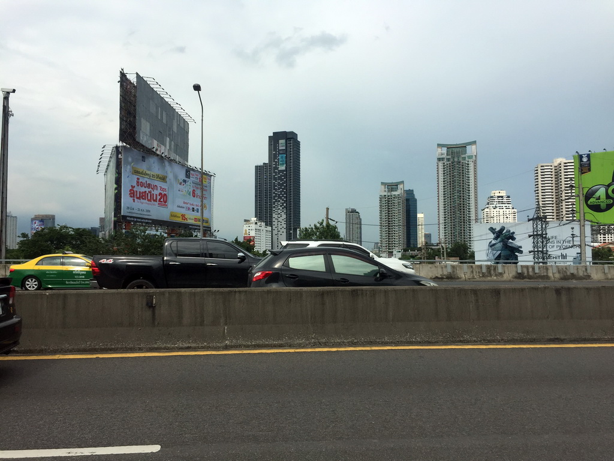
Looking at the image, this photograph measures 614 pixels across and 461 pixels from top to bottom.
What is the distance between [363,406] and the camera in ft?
15.2

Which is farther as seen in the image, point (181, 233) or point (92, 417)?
point (181, 233)

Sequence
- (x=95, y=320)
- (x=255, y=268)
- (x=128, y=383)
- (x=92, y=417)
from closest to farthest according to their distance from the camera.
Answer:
(x=92, y=417), (x=128, y=383), (x=95, y=320), (x=255, y=268)

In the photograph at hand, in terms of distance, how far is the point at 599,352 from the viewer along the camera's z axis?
6.84 metres

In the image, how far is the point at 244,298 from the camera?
7.36 m

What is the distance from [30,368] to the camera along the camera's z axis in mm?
6055

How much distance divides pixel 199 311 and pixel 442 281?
19682 mm

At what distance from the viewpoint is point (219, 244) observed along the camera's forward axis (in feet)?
40.3

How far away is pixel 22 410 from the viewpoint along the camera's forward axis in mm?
4527

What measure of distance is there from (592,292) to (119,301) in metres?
7.69

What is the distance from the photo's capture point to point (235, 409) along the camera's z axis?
4559 millimetres

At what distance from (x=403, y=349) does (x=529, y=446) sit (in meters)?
3.36

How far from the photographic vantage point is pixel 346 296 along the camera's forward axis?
7.53 m

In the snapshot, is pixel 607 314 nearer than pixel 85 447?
No

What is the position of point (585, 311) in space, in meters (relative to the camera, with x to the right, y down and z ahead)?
(4.61, 1.33, 7.75)

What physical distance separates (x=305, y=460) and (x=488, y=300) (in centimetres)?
518

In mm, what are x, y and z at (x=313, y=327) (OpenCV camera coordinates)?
(109, 1527, 7391)

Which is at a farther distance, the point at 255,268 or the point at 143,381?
the point at 255,268

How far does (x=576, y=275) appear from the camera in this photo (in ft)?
85.4

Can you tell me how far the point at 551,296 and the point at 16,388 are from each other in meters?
7.73

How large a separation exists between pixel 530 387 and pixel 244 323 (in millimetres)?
4046

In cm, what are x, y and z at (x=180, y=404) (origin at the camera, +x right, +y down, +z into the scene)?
(-126, 174, 468)

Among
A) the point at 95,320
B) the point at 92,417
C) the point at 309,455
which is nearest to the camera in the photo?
the point at 309,455
